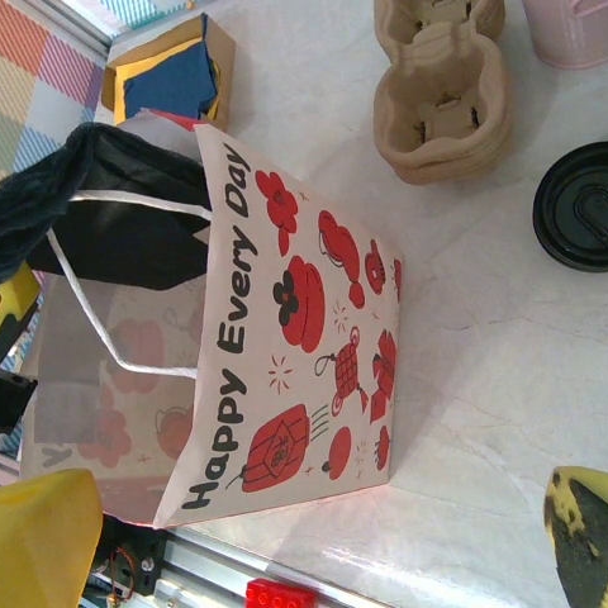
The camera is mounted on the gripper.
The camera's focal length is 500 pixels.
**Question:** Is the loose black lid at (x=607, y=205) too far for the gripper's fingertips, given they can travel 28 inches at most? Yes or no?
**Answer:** No

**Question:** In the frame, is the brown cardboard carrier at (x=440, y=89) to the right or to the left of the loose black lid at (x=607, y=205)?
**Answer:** Left

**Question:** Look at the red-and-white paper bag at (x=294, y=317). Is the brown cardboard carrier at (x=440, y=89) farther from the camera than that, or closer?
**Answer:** Farther

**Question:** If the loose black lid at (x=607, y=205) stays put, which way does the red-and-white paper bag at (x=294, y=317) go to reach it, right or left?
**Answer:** Right

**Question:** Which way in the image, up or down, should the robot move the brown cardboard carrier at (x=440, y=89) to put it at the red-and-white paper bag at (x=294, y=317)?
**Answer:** Down

